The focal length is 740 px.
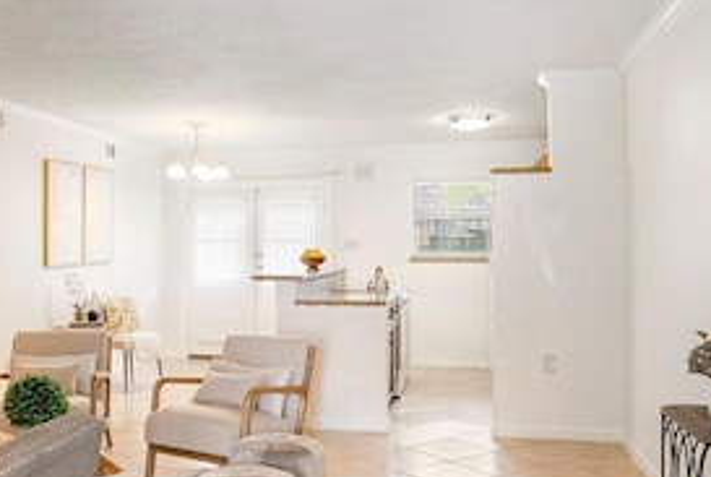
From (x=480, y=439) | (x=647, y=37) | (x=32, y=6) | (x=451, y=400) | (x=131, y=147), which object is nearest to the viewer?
(x=32, y=6)

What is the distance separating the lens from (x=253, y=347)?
4.33 metres

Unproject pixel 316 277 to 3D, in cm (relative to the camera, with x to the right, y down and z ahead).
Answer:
(-34, 32, 591)

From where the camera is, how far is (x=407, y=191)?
8.24 m

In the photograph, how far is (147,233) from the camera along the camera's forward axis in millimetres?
8336

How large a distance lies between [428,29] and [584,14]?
780mm

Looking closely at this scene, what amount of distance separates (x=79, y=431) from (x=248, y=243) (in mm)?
6438

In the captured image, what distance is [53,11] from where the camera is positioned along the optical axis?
12.0 ft

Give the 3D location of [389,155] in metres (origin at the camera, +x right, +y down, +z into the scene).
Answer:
(0.33, -0.89, 8.29)

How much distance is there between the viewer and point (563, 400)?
5118 millimetres

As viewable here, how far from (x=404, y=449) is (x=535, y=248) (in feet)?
5.29

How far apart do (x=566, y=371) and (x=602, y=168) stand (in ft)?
4.47

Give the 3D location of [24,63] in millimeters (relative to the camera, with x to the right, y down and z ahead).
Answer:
(-2118, -1104, 4610)

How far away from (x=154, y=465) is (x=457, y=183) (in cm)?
503

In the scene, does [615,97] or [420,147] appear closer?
[615,97]

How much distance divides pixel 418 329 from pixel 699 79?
16.5ft

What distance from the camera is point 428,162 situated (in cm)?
821

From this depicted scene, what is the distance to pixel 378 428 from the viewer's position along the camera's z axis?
17.3 feet

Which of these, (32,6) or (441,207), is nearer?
(32,6)

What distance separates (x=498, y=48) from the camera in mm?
4554

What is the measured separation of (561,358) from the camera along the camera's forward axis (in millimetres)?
5136

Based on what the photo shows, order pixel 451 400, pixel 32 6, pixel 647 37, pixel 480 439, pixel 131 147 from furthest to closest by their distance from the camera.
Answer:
1. pixel 131 147
2. pixel 451 400
3. pixel 480 439
4. pixel 647 37
5. pixel 32 6

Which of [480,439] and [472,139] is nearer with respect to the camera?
[480,439]
